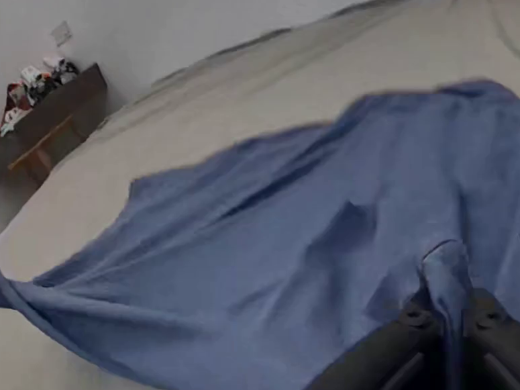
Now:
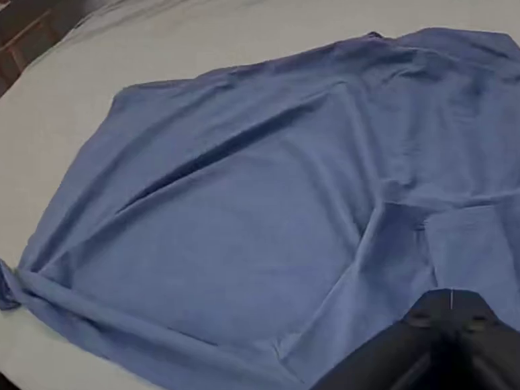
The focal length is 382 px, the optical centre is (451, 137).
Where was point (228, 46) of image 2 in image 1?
[234, 132]
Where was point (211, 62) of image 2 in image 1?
[218, 148]
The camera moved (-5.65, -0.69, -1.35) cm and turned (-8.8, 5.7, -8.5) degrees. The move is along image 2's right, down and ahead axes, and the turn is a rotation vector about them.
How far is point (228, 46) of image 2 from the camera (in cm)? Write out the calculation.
Same point in image 1: (234, 132)
Lens distortion: too large to triangulate
Depth by eye: about 61.0 cm
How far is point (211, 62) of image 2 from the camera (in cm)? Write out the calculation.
Same point in image 1: (218, 148)
Lens distortion: too large to triangulate
Depth by eye: about 57.2 cm
